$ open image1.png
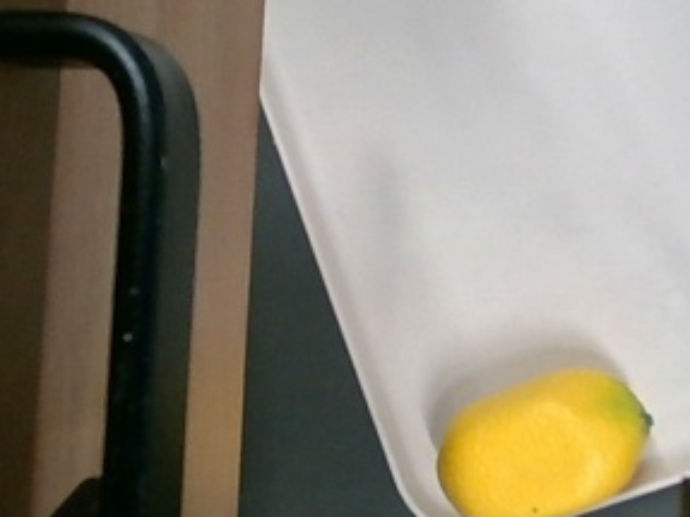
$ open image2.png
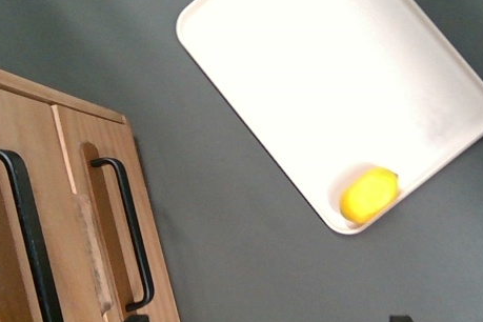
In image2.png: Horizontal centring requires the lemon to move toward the left.
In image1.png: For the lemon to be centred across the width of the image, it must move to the left.
